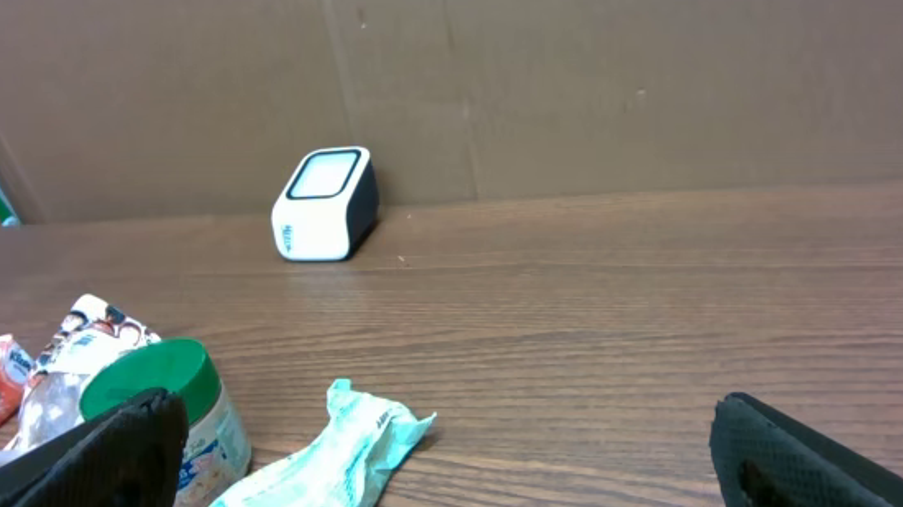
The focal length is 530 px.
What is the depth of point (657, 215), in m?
0.544
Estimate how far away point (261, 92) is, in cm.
66.8
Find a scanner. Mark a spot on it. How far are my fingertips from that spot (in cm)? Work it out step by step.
Where the fingertips would meet: at (458, 417), depth ≈ 9.5 cm
Scanner: at (322, 204), depth ≈ 55.4 cm
Ahead = object depth - fingertip depth = 55.4 - 9.5 = 45.9 cm
Right of the fingertips ≈ -14.3 cm
Down from the fingertips ≈ -5.4 cm
Total distance = √(ahead² + right² + down²) = √(45.9² + (-14.3)² + (-5.4)²) = 48.4 cm
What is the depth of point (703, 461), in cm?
28.5
